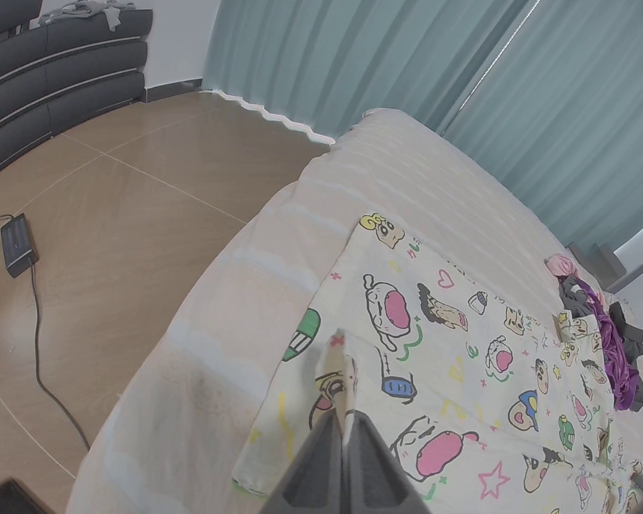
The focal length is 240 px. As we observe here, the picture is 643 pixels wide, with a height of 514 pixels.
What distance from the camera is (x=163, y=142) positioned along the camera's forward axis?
3.132ft

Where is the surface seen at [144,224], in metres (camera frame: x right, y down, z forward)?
(-0.535, -0.110, 0.648)

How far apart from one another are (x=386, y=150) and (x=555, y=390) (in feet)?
1.639

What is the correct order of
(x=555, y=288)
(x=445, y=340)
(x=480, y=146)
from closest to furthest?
1. (x=445, y=340)
2. (x=555, y=288)
3. (x=480, y=146)

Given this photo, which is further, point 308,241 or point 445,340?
point 308,241

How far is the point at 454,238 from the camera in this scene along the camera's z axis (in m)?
0.317

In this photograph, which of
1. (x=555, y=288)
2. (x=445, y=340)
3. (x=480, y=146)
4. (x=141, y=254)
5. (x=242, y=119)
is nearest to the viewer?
(x=445, y=340)

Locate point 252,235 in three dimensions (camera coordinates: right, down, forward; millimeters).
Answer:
(-59, -19, 205)

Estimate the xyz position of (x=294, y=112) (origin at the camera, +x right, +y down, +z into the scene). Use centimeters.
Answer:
(-19.3, -97.3, 151.5)

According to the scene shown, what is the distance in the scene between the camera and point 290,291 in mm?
162

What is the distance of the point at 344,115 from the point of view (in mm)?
1423

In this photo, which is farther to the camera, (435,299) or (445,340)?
(435,299)

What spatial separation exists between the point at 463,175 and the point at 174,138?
1214 mm

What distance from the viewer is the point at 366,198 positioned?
11.46 inches

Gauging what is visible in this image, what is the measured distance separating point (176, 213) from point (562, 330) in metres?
1.023

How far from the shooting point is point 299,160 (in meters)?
1.244

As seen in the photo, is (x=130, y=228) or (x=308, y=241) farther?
(x=130, y=228)

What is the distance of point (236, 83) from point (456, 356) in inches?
77.45

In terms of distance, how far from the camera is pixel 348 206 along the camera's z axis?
0.265 m

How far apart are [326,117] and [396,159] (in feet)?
4.114

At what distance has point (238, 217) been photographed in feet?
2.644

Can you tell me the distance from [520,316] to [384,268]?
9.11 inches

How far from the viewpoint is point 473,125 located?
3.755 ft
